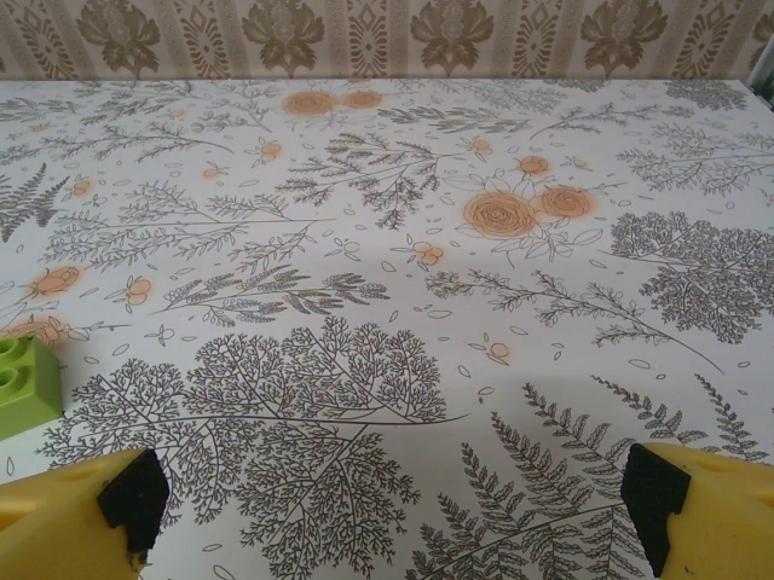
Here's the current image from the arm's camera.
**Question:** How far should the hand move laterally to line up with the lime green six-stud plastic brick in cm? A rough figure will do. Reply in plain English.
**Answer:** The lateral shift required before the jaws line up with the lime green six-stud plastic brick is 14 cm to the left.

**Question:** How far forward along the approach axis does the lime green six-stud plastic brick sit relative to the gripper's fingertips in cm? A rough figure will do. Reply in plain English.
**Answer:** The fingertips would come level with the lime green six-stud plastic brick after a forward move of 8 cm.

